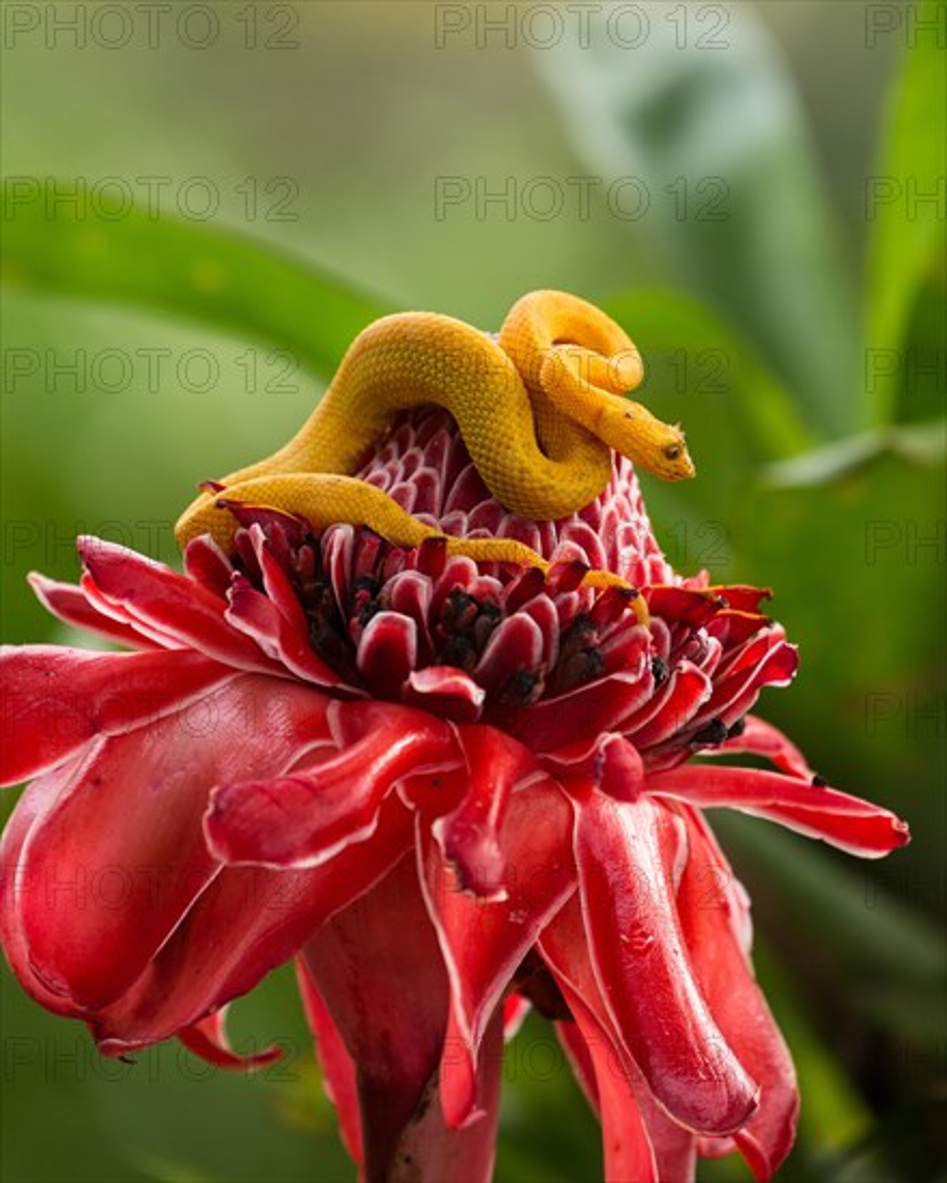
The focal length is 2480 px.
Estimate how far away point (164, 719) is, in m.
0.401
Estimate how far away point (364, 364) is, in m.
0.420
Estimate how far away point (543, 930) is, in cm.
39.6
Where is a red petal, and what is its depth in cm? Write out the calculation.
Location: (653, 966)
Edges: (592, 790), (709, 1130)
Span in the image = √((709 - 592)² + (1130 - 790)²) = 360 px
Physical span ≈ 5.5 cm
Distance from the camera = focal length × physical span / span in the image = 2480 × 5.5 / 360 = 37.9 cm
